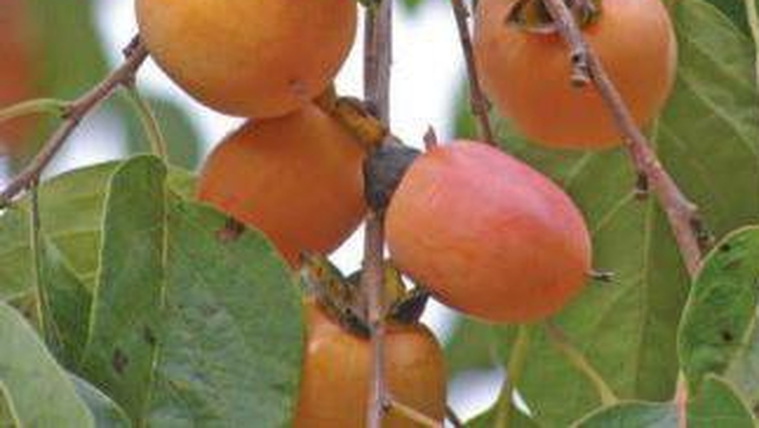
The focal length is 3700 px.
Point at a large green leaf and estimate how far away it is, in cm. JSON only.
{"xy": [642, 231], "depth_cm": 76.5}
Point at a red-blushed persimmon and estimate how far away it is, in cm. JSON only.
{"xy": [243, 10], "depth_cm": 65.7}
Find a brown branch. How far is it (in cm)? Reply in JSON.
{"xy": [598, 78], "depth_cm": 65.9}
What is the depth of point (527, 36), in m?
0.69
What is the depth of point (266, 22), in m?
0.66
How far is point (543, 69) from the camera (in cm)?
68.4
